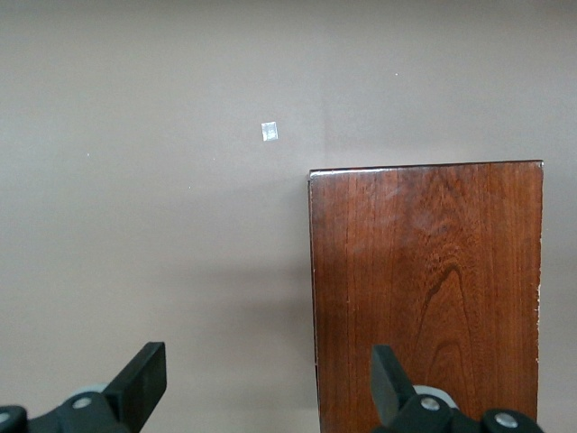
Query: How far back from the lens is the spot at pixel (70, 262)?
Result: Somewhere near 24 inches.
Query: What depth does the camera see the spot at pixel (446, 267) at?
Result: The depth is 15 inches.
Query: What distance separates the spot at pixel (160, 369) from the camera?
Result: I'd estimate 6 inches.
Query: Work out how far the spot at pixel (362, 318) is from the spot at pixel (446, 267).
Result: That's roughly 4 inches.
